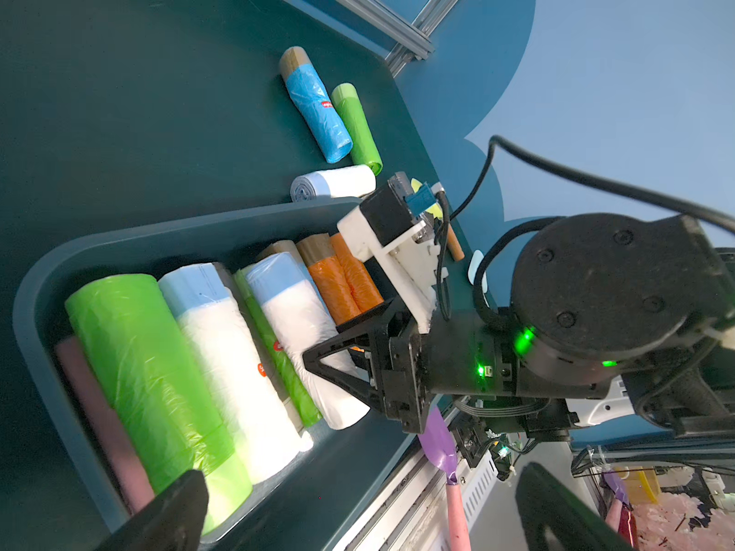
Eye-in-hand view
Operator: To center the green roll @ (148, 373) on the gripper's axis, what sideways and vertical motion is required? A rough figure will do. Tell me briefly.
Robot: It's 115 mm to the left and 22 mm down.
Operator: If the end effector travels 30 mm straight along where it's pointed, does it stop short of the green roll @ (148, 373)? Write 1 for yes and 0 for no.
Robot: 1
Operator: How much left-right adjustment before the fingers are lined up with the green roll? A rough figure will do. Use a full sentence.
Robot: The TCP must translate sideways to align with the green roll, by 115 mm to the left.
